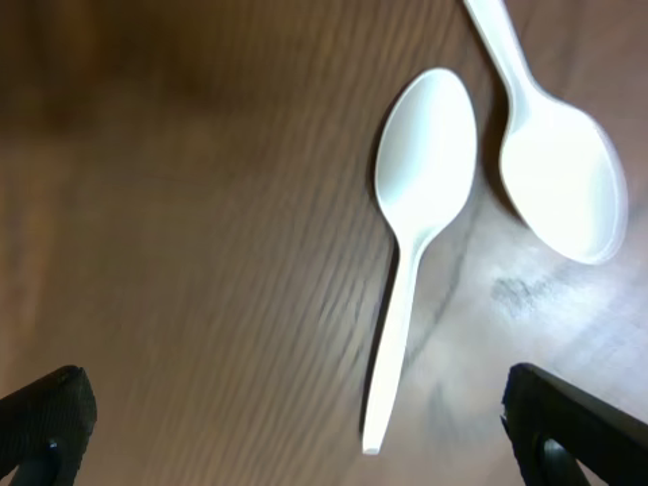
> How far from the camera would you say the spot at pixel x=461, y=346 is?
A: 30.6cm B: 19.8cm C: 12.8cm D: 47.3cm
B
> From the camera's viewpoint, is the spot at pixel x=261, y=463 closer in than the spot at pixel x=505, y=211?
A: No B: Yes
A
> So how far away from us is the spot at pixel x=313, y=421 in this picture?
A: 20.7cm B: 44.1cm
A
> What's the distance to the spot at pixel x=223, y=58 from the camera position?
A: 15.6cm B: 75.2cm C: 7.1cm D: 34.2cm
A
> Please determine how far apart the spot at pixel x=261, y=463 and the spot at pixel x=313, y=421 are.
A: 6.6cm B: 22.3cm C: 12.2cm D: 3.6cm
D
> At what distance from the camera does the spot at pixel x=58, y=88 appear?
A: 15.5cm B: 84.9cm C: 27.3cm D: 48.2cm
A
